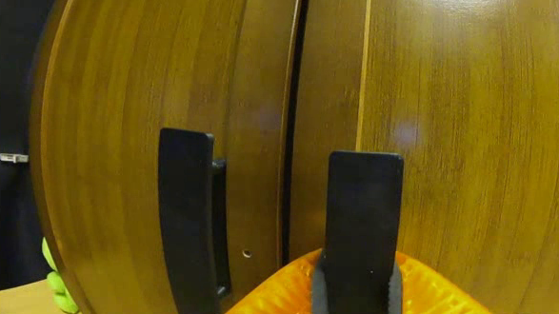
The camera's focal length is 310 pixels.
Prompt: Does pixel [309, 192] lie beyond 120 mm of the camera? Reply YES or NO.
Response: YES

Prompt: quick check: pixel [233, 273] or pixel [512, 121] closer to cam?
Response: pixel [512, 121]

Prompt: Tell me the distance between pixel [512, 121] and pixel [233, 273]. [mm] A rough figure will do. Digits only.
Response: 198

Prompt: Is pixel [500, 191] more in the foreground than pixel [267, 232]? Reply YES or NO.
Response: YES

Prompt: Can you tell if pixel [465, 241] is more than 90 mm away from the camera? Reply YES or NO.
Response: YES

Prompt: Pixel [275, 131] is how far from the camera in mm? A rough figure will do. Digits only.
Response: 171

